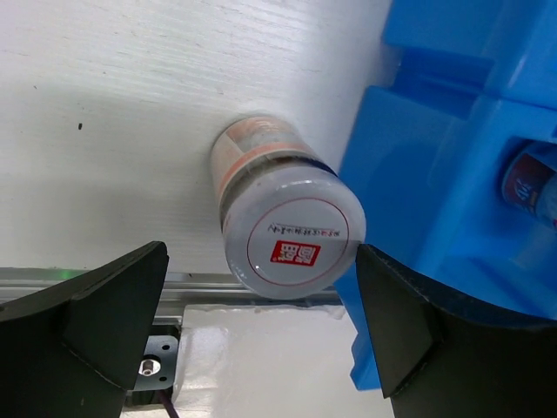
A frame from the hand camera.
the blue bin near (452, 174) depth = 13.0 cm
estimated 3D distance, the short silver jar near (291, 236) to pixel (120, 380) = 7.8 cm
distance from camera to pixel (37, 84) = 17.4 cm
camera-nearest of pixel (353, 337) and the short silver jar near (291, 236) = the short silver jar near (291, 236)
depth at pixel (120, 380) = 10.7 cm
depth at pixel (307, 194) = 13.1 cm
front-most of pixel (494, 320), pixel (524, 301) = pixel (494, 320)
